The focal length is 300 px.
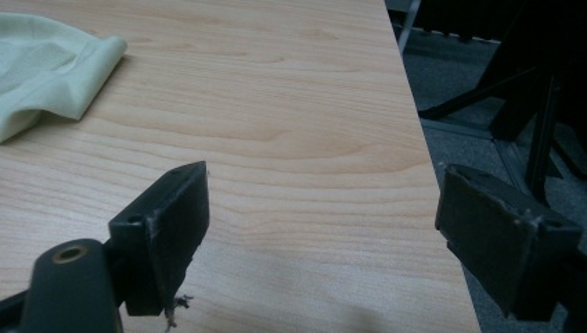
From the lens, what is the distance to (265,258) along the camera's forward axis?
0.425 feet

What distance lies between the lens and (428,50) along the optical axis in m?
1.61

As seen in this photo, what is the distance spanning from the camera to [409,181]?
0.566 ft

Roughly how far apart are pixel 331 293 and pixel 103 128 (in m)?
0.16

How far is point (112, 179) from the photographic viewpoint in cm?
15.2

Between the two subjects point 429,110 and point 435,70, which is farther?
point 435,70

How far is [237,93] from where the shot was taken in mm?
217

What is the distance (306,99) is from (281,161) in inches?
2.73

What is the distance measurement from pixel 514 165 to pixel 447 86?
1.493ft

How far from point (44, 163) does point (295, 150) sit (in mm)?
132

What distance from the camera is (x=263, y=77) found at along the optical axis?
0.24 meters

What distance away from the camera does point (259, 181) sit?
161 mm

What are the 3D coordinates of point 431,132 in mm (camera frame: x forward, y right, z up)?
(1133, 522, 127)

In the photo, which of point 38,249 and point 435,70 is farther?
point 435,70

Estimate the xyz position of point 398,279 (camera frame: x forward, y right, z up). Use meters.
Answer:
(0.129, 0.045, -0.049)

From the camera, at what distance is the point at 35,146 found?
0.530 ft

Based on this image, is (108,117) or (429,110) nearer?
(108,117)

